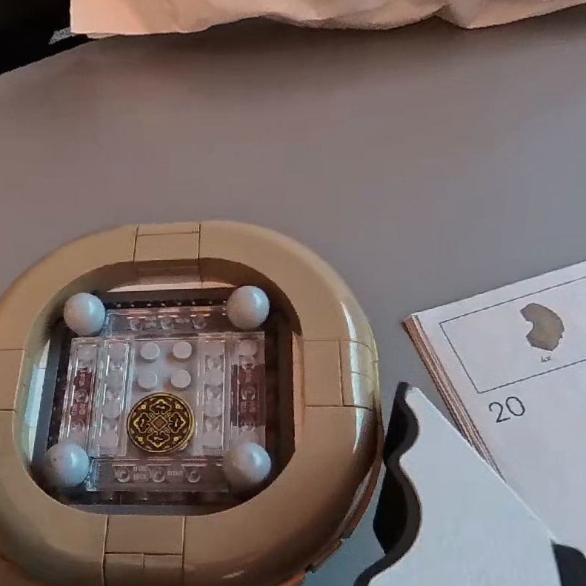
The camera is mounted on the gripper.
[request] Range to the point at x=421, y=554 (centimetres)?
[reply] 8.3 cm or so.
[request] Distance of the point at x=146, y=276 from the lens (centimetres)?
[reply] Estimated at 15.2 cm.
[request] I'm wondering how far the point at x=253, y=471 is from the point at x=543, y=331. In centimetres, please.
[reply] About 11.8 cm.
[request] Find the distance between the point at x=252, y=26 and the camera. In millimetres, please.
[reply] Maybe 291 mm.
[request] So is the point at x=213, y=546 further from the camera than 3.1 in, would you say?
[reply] yes
